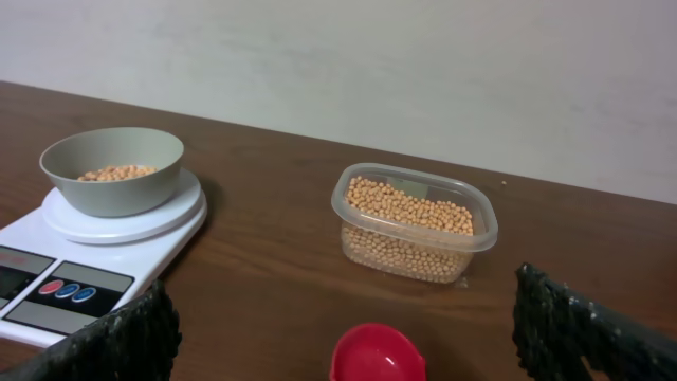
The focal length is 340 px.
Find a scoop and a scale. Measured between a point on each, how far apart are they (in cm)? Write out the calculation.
Scoop: pixel (377, 356), depth ≈ 25.3 cm
Scale: pixel (83, 260), depth ≈ 28.8 cm
Offset in the image plane ≈ 25.2 cm
Depth offset = 28.8 - 25.3 = 3.5 cm
Distance = sqrt(offset in the image plane^2 + depth offset^2) = sqrt(25.2^2 + 3.5^2) = 25.4 cm
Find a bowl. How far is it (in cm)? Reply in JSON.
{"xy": [121, 146], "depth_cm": 37.1}
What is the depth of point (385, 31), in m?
0.53
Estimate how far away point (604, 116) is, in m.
0.54
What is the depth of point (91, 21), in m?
0.60
